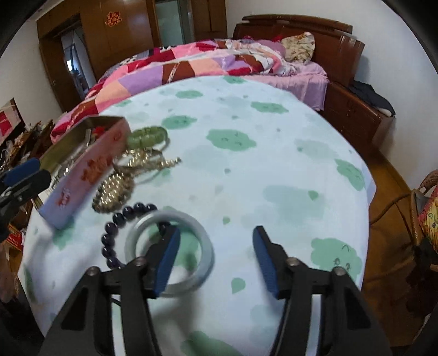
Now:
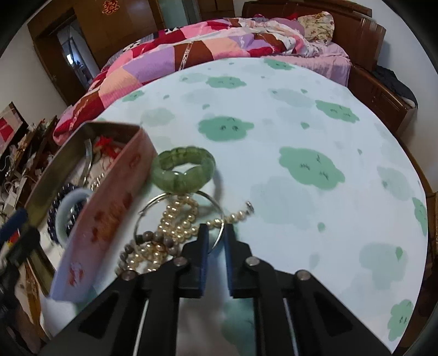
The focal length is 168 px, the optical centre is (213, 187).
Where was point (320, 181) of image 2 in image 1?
[234, 147]
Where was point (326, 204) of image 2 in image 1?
[234, 158]
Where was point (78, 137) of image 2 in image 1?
[80, 127]
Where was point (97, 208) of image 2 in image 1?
[90, 157]
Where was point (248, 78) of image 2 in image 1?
[206, 91]
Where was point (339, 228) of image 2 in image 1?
[243, 172]
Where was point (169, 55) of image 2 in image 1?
[158, 73]
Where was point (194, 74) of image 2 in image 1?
[170, 88]
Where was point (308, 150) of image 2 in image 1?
[230, 130]
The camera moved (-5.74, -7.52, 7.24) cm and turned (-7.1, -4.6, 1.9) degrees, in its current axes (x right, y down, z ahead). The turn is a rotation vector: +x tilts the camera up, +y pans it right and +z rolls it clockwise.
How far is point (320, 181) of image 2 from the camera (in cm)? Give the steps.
Match in image 1: (234, 147)
Lens distortion: too large to triangulate
Depth by eye ~ 13.3 cm
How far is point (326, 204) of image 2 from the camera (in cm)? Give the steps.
Match in image 1: (234, 158)
Lens distortion: too large to triangulate
Depth by eye ~ 12.1 cm
